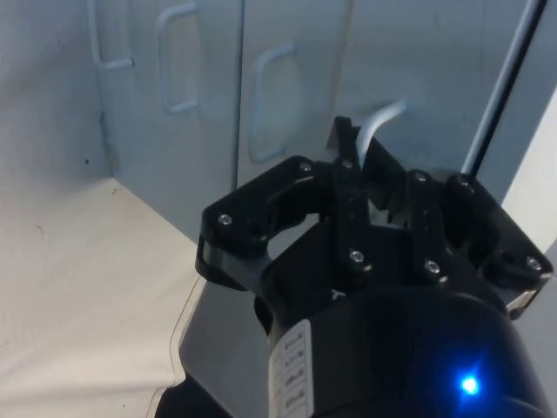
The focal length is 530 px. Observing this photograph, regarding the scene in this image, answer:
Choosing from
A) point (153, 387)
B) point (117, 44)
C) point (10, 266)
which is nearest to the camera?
point (117, 44)

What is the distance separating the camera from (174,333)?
0.756 metres

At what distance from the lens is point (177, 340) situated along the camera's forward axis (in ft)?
2.527

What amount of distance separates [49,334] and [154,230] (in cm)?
15.6

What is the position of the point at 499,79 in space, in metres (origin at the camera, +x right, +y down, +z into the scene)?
(0.088, -0.056, 0.214)

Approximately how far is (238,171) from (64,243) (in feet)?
0.807

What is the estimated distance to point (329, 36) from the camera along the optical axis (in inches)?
10.44

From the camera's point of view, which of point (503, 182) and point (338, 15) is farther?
point (338, 15)

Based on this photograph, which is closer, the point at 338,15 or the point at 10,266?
the point at 338,15

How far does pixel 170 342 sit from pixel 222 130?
481 mm

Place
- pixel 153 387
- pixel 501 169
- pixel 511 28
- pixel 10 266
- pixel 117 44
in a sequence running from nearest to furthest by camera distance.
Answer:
pixel 511 28, pixel 501 169, pixel 117 44, pixel 10 266, pixel 153 387

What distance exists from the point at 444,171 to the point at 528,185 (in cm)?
3.8

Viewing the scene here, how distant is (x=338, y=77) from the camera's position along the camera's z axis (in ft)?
0.892

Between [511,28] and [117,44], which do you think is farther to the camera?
[117,44]

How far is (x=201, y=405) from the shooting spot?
161.9 cm

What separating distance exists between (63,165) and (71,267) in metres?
0.122

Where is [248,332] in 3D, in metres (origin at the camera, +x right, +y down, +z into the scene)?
(-0.087, 0.312, 1.449)

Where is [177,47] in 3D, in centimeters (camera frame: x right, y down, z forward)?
(-6.8, -11.2, 35.0)

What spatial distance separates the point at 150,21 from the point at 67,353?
407 millimetres

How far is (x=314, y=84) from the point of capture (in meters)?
0.285

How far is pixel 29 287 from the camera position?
0.517 m

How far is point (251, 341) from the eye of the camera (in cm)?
145.1

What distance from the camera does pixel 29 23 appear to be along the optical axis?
392 mm
